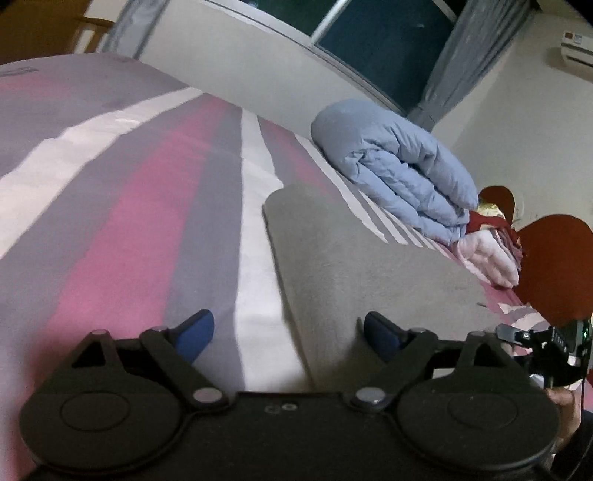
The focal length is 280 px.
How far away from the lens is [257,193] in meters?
0.303

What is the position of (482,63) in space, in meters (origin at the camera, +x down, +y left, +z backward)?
(-1.267, -1.298, -1.175)

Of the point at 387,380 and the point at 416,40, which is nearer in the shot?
the point at 387,380

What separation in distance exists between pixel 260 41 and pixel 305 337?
147.0 centimetres

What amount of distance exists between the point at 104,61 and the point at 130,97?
1.249 ft

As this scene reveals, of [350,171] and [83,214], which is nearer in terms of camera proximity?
[83,214]

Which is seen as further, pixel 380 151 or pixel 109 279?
pixel 380 151

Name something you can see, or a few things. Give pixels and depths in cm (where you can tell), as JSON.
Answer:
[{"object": "pants", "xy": [356, 266]}, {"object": "bed", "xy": [130, 207], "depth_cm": 17.1}, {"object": "rolled quilt", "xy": [393, 167], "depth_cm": 67.8}]

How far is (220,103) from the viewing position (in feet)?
2.414

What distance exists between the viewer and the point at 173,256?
0.161 metres

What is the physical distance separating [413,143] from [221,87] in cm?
103.5

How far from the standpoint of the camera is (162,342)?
8.6 cm

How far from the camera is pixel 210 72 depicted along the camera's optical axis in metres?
1.138

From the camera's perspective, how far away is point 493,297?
751 mm

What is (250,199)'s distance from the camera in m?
0.280

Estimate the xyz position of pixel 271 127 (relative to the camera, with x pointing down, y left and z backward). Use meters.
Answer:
(-0.379, 0.055, -0.783)

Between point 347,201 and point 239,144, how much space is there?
0.223 m

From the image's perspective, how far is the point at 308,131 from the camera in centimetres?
144.5
